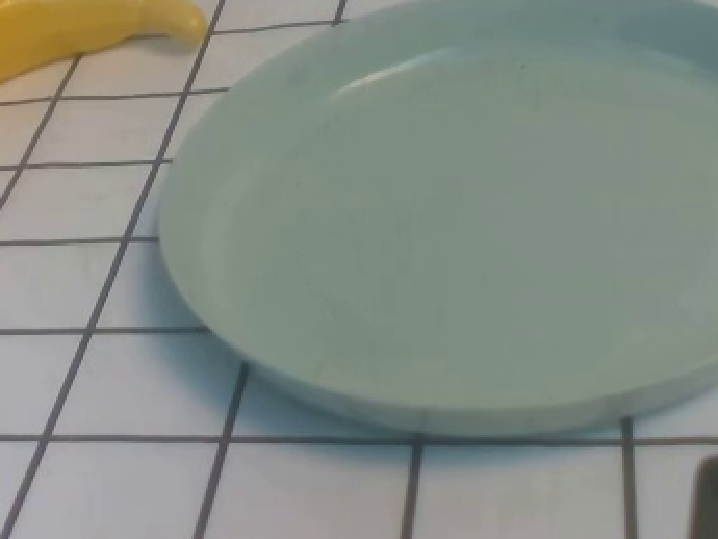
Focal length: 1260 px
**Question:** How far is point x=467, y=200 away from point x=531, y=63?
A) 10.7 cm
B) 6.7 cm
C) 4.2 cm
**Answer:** B) 6.7 cm

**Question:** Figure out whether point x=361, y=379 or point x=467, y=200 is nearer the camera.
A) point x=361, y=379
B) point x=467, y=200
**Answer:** A) point x=361, y=379

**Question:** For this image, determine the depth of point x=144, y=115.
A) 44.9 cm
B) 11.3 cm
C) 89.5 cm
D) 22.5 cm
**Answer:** A) 44.9 cm

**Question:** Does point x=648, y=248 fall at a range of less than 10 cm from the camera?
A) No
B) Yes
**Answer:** A) No

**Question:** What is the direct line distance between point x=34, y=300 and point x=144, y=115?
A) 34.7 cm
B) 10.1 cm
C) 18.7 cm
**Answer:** B) 10.1 cm

